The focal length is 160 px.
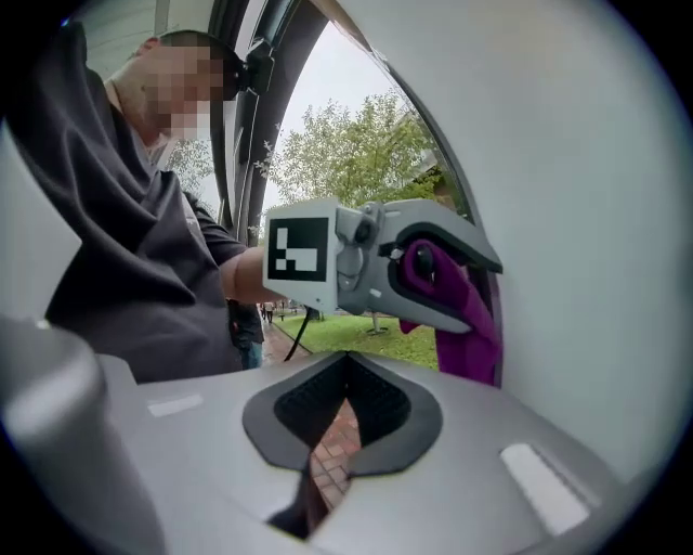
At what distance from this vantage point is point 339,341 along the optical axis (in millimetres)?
3769

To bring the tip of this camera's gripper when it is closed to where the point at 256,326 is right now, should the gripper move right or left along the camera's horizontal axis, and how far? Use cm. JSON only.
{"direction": "left", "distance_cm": 81.5}

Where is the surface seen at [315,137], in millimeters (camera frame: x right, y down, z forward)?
(-749, -3195, 3107)

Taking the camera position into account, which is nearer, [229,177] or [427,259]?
[427,259]

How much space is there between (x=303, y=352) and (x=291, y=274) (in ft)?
12.624

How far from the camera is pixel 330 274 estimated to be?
125mm

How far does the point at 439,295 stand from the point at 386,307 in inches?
1.93

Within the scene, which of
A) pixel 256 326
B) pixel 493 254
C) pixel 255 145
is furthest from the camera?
pixel 255 145

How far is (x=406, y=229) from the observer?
127 millimetres

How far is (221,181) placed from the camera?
145.0 cm

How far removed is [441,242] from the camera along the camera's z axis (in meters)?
0.128

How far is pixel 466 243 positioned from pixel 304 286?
0.132 meters

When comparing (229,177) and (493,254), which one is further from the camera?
(229,177)

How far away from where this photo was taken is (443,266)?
0.129 metres

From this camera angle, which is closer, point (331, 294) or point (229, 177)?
point (331, 294)

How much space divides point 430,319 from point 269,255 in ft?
0.485

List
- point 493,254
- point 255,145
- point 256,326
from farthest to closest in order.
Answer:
1. point 255,145
2. point 256,326
3. point 493,254

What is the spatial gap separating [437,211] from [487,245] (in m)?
0.048

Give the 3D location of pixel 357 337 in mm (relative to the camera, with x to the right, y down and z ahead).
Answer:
(247, 1568, 3929)

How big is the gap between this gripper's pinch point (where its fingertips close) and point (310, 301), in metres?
0.045

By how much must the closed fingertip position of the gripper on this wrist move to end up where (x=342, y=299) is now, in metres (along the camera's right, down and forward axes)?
(0.003, -0.032, 0.030)

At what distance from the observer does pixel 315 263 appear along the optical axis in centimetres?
12.6

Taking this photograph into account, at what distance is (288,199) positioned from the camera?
3.961 meters

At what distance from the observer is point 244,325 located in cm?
125.6

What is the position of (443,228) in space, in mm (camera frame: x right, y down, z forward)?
(75, -37, 116)

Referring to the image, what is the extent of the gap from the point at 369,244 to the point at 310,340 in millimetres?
4478
